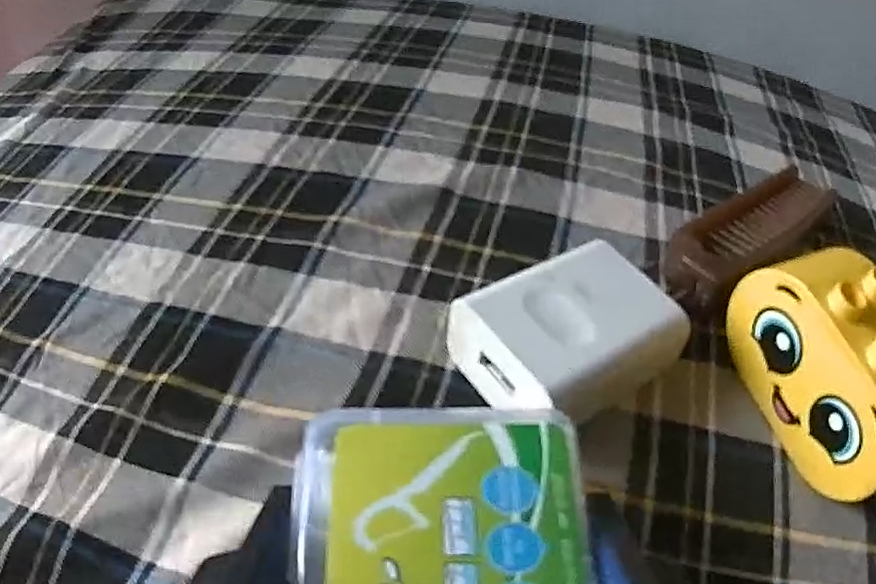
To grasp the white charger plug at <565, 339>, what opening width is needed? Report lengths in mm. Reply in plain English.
The white charger plug at <565, 339> measures 53 millimeters across.
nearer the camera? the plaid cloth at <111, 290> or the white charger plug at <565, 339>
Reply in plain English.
Of the plaid cloth at <111, 290> and the white charger plug at <565, 339>, the one in front from the camera's view is the white charger plug.
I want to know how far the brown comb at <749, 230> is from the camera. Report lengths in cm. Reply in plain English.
The camera sees the brown comb at <749, 230> at a depth of 17.2 centimeters.
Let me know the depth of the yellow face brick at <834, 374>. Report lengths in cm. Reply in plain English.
The z-distance from the camera to the yellow face brick at <834, 374> is 11.8 centimeters.
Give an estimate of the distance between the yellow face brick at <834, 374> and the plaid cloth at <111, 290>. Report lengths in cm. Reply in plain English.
distance from the yellow face brick at <834, 374> to the plaid cloth at <111, 290> is roughly 19.3 centimeters
